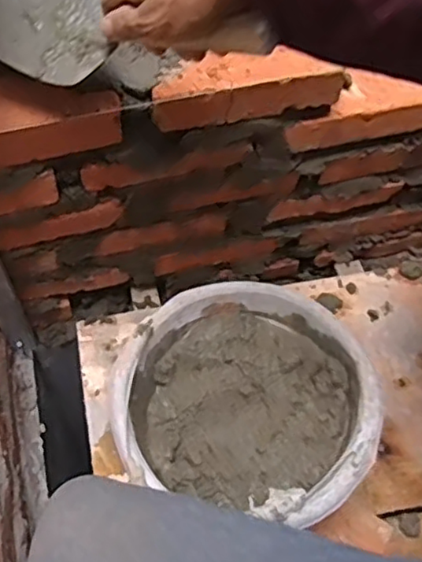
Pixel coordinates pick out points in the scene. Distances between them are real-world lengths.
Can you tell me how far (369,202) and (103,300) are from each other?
38.2 centimetres

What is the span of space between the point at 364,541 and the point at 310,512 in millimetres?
152

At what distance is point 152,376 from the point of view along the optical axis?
26.07 inches

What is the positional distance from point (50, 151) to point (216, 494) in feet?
1.202

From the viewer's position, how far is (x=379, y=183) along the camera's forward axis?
80.5 centimetres

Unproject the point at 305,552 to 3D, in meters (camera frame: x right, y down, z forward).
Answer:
(0.063, 0.188, 0.460)

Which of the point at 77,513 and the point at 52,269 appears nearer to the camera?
the point at 77,513

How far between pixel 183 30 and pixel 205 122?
0.218 meters

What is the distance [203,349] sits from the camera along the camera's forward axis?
2.195ft

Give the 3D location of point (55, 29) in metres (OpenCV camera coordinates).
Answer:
(-0.134, -0.218, 0.509)

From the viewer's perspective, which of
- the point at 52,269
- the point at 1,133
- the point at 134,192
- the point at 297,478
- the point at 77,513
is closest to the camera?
the point at 77,513

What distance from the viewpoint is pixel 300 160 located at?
0.716 m

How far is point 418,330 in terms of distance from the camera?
0.845 metres

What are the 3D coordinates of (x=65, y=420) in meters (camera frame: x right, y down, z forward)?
(-0.237, 0.223, 0.999)

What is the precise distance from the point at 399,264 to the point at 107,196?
45.3 centimetres

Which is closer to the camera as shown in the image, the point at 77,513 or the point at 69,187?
the point at 77,513

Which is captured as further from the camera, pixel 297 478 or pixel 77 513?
pixel 297 478

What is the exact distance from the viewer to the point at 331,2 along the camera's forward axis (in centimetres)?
35.9

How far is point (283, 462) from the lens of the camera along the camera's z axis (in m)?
0.629

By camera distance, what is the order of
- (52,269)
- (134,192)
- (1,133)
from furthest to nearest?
(52,269), (134,192), (1,133)

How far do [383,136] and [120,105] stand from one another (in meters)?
0.324

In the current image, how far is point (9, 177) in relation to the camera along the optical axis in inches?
23.52

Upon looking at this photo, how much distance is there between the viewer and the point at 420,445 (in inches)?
30.48
